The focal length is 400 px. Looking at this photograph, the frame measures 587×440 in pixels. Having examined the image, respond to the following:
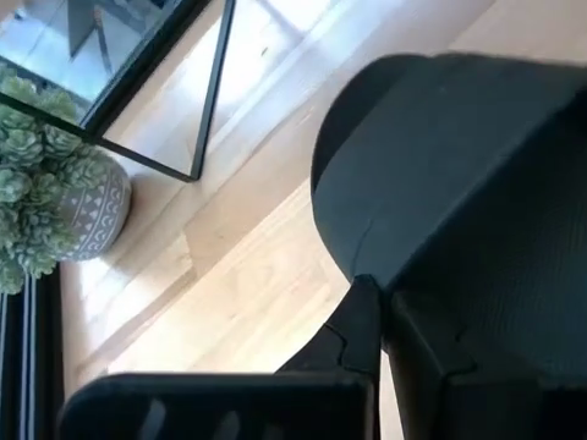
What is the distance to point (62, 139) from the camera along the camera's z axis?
0.868ft

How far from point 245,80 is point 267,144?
0.224 ft

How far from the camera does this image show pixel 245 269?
23.2cm

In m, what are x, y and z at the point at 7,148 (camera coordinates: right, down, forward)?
(-0.164, -0.041, 0.245)

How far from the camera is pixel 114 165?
32.2cm

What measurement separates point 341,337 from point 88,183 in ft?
0.854

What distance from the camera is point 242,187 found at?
256 millimetres

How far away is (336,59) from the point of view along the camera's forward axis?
0.236 m

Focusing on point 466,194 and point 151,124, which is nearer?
point 466,194

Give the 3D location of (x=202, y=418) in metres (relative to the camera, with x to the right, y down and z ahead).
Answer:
(-0.008, 0.018, 0.036)

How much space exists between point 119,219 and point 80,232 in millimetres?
30

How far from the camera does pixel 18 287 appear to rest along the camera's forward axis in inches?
11.18

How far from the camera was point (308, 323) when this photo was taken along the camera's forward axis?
19.2 centimetres

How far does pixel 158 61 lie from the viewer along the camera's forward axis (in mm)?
388

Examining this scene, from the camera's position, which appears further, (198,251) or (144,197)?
(144,197)

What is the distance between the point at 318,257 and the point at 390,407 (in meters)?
0.077

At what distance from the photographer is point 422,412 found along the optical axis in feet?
0.212

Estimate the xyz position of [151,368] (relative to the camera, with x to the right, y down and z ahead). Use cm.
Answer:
(-9.0, 9.5, 26.0)

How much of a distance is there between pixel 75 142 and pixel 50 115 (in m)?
0.044

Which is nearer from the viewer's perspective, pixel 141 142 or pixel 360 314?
pixel 360 314

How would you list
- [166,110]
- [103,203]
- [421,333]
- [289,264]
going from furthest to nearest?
[166,110]
[103,203]
[289,264]
[421,333]

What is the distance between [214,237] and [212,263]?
0.017 m

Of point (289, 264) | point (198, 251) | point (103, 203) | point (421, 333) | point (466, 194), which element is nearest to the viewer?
point (421, 333)
